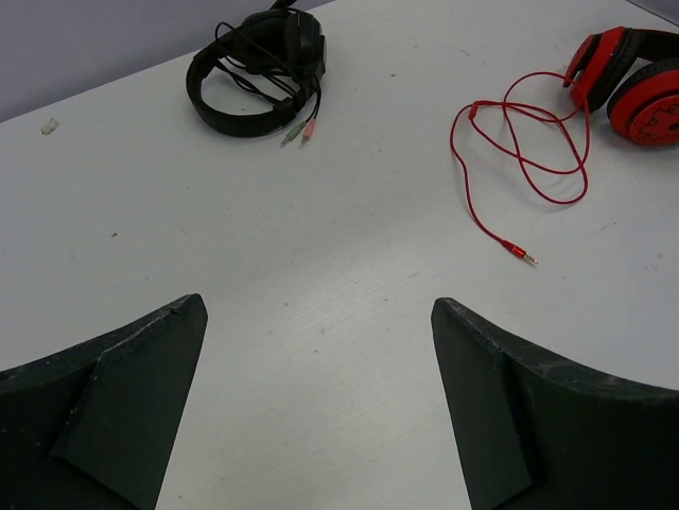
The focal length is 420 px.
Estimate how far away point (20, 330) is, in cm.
40.3
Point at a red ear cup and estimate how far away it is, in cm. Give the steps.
Position in the image: (644, 105)
Edge pixels: (643, 68), (643, 143)
Size in pixels = 143 - 68 = 75 px
Actual size ~ 7.8 cm
Depth = focal length * actual size / size in pixels = 420 * 7.8 / 75 = 43.7 cm
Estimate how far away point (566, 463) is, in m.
0.065
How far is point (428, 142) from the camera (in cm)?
49.5
